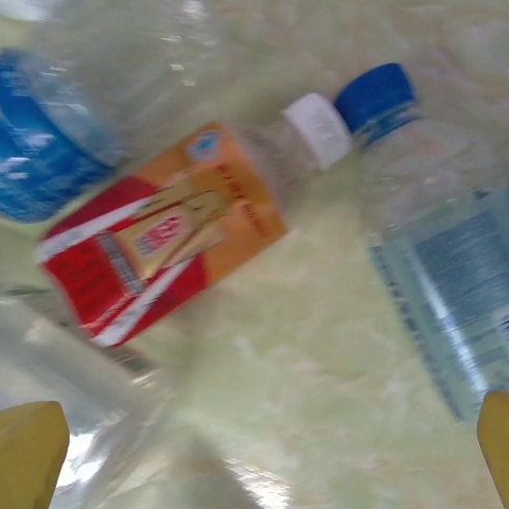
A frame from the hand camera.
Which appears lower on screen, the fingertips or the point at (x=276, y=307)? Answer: the fingertips
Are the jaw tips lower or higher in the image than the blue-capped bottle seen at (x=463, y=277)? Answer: lower
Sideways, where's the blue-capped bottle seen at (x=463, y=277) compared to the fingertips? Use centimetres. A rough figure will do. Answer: right 7
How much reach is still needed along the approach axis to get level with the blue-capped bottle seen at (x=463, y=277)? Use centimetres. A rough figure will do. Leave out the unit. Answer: 6
